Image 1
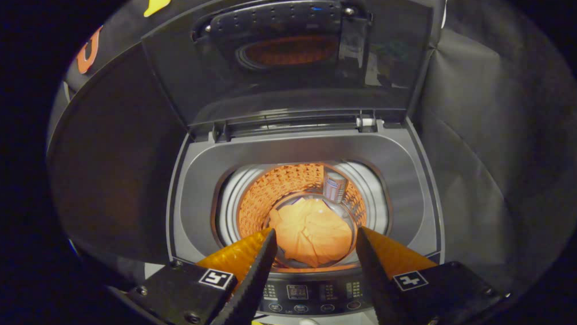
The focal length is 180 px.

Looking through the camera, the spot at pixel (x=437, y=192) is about 17.7 centimetres away.
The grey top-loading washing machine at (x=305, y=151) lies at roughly 27.5 centimetres from the camera.
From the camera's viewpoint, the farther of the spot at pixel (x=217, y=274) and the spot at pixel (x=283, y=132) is the spot at pixel (x=283, y=132).
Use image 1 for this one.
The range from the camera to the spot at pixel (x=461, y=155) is 38.2 centimetres.
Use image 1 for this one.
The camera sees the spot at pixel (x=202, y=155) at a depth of 28.4 centimetres.
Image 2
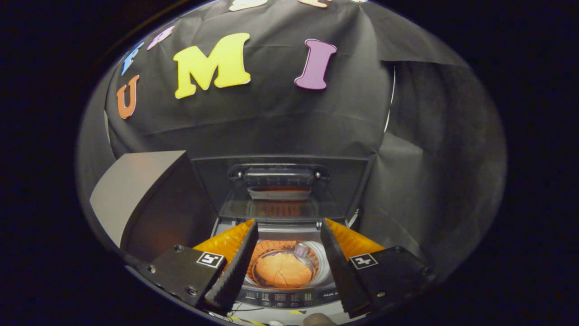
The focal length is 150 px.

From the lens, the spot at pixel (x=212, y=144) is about 60.4 centimetres away.
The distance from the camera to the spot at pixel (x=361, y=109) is 54.3 centimetres.
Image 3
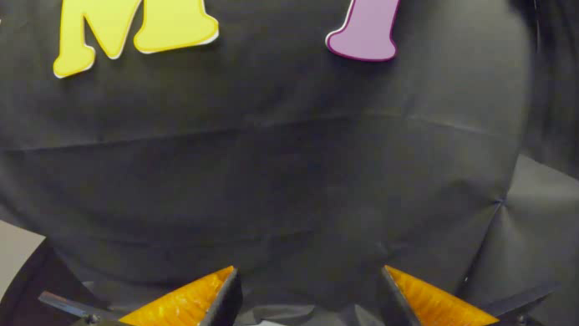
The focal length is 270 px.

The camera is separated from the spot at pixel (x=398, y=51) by 43.3 centimetres.
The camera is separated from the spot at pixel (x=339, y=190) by 56.1 centimetres.
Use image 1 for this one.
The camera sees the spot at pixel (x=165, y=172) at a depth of 28.2 centimetres.
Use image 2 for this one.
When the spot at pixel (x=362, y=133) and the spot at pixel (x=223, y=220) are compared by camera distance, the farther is the spot at pixel (x=362, y=133).
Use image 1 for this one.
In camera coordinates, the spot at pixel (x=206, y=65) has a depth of 19.7 centimetres.
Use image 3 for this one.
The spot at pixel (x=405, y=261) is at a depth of 58.3 centimetres.
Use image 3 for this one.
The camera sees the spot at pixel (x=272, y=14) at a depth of 38.1 centimetres.
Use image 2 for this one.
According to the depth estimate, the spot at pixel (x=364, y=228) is 67.2 centimetres from the camera.
